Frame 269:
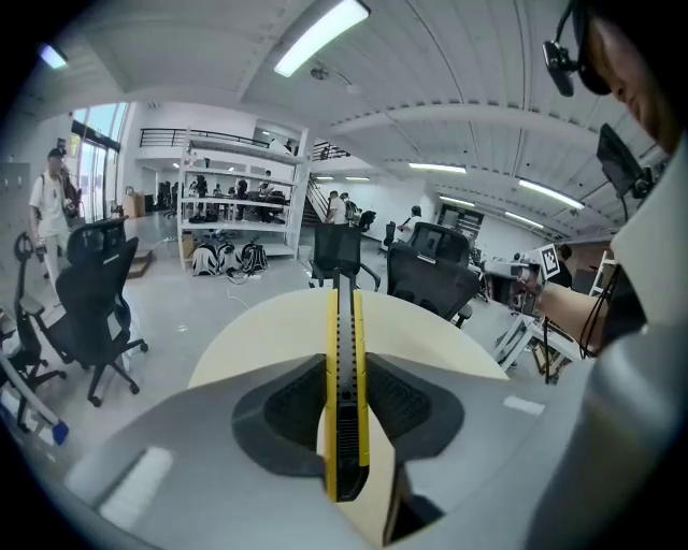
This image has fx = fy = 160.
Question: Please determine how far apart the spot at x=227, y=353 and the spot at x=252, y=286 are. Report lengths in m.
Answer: 1.88 m

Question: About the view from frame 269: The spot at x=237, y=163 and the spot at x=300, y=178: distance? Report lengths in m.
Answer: 6.35 m

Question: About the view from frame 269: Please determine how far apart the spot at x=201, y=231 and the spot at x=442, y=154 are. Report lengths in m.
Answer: 5.13 m

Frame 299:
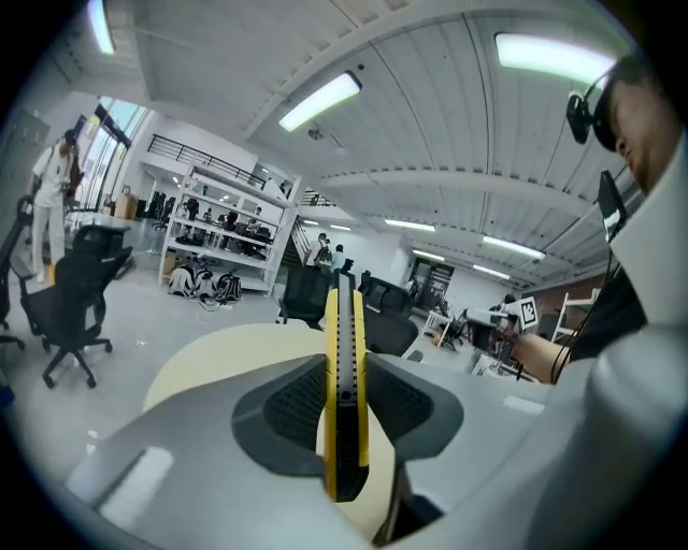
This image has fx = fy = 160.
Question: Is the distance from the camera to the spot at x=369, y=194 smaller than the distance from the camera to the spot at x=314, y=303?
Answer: no

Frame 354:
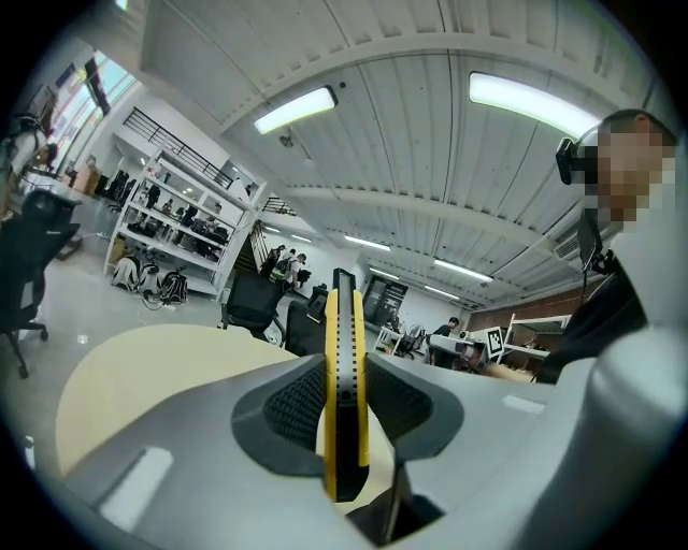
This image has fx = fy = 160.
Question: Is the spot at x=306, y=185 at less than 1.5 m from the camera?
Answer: no

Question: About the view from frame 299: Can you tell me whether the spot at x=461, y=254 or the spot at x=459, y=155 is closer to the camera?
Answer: the spot at x=459, y=155

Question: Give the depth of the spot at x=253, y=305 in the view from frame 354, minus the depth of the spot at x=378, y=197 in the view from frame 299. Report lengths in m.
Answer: -2.08 m

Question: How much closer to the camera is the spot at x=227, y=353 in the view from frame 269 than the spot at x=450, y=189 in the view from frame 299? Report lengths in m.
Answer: 1.85 m

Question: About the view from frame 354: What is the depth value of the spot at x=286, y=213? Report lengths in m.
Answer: 5.34 m

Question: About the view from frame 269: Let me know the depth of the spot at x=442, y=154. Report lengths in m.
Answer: 2.69 m

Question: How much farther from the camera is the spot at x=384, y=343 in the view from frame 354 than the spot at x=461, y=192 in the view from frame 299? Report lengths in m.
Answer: 2.41 m

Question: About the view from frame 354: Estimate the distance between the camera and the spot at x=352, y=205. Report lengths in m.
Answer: 3.25 m

